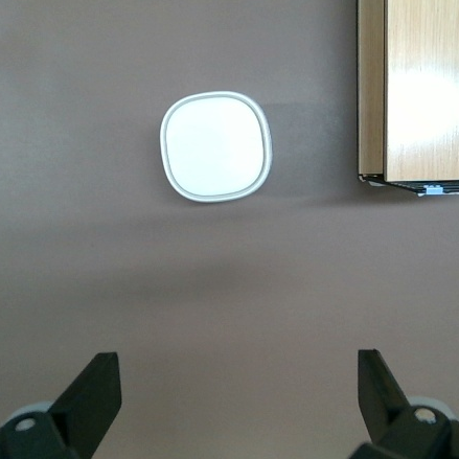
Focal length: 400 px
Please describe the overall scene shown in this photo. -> A white, rounded object with a raised rim lies on a plain greyish-brown surface. Part of a light wood-coloured object with a dark lower edge is visible at the upper right. Two black gripper fingers extend into view from the bottom corners.
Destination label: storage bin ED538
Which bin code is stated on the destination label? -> The stated bin code is ED538.
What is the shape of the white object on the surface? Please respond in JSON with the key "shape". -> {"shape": "rounded square"}
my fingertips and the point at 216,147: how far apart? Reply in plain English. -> The point at 216,147 sits 35.5 centimetres from the gripper's fingertips.
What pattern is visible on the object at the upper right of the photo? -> It has a light wood-grain pattern.
